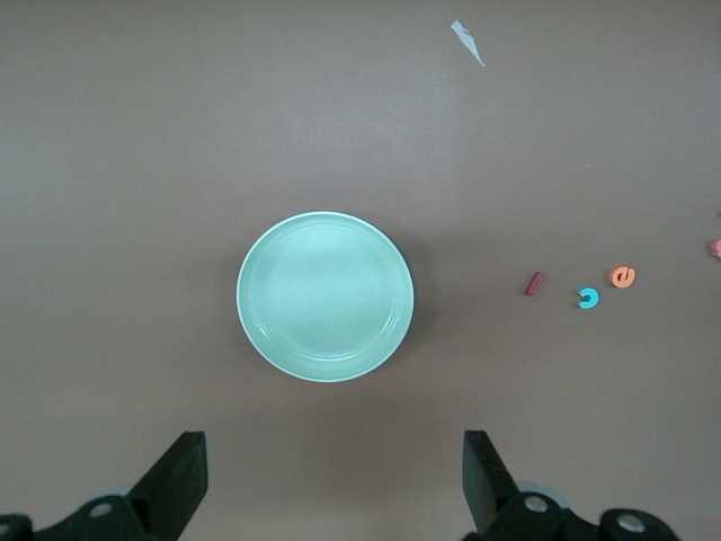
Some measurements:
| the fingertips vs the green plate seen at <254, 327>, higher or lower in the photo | lower |
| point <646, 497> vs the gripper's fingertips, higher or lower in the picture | lower |
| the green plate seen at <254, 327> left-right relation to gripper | left |
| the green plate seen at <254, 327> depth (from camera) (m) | 0.50 |
